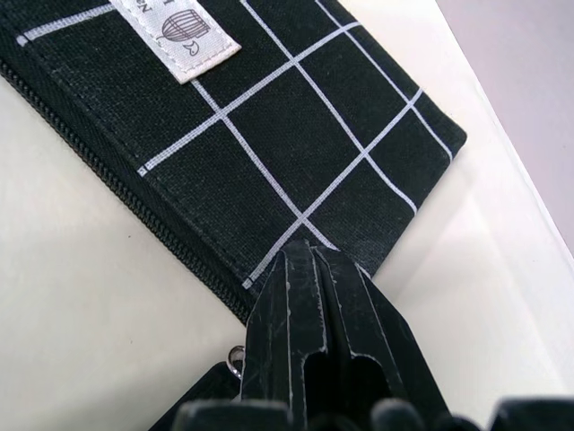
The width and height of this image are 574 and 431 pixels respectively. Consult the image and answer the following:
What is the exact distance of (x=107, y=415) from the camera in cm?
8.7

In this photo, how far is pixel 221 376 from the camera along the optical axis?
0.099 meters

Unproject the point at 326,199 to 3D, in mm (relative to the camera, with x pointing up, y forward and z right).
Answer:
(5, 121, 15)

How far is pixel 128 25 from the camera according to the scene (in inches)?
4.21

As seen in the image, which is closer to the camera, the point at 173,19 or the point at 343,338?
the point at 343,338

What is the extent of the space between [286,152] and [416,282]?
3.17 inches

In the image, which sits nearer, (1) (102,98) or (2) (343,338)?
(2) (343,338)

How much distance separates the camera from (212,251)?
0.321ft

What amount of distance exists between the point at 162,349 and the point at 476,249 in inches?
6.04

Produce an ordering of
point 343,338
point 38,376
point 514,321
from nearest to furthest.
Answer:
point 343,338
point 38,376
point 514,321

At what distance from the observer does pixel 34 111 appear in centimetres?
9.5

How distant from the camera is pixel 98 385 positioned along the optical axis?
89 mm

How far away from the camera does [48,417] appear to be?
82mm

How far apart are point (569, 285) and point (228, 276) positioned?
21.4cm

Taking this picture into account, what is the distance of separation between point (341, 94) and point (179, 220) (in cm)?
8.5

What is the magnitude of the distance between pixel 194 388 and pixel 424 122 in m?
0.145

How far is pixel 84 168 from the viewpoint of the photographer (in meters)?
0.096

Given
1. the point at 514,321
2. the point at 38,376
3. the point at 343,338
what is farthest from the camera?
the point at 514,321

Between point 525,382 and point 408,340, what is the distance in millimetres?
143

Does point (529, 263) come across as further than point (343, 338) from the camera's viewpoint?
Yes

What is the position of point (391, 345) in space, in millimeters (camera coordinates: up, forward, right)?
(-23, 61, 19)

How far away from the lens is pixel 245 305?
0.099 metres

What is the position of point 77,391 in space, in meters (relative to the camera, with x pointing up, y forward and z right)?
(-0.044, 0.087, -0.051)
